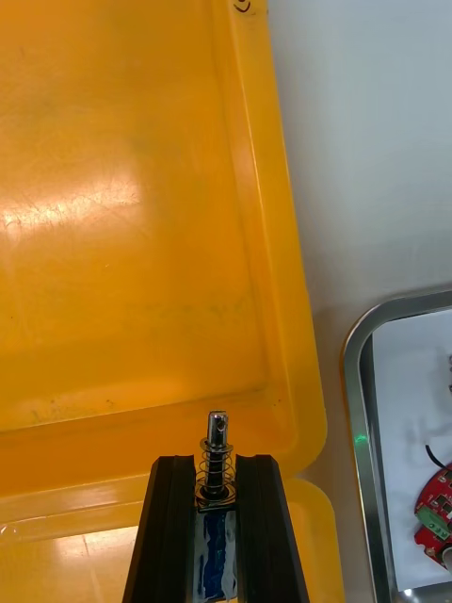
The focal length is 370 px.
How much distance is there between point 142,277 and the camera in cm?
23.7

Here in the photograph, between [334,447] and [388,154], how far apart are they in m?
0.198

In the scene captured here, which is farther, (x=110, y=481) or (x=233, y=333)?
(x=233, y=333)

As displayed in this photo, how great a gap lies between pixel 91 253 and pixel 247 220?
0.100 m

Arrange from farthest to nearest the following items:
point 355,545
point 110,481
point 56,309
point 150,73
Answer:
point 355,545, point 56,309, point 150,73, point 110,481

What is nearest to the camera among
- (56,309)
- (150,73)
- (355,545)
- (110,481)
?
(110,481)

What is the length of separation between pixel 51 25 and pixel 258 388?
255 mm

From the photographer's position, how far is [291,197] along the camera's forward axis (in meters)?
0.166

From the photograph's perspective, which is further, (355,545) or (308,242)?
(355,545)

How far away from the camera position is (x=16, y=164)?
225 mm

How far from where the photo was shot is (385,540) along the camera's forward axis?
0.257 metres

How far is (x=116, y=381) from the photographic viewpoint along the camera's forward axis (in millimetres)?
249

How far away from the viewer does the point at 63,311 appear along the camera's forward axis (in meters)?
0.241

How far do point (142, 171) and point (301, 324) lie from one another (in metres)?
0.134

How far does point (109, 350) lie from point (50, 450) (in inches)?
2.70

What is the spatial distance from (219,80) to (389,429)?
25.3 centimetres

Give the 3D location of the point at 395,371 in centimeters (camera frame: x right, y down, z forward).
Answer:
(12.0, 5.3, 24.7)

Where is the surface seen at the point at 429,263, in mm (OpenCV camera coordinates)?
(138, -19, 239)

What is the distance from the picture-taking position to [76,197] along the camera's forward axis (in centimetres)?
22.9

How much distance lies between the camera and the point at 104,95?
21.9 centimetres

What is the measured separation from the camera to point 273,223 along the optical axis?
0.551 ft

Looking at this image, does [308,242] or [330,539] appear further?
[308,242]

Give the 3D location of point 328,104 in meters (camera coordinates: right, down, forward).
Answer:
(0.067, -0.114, 0.223)
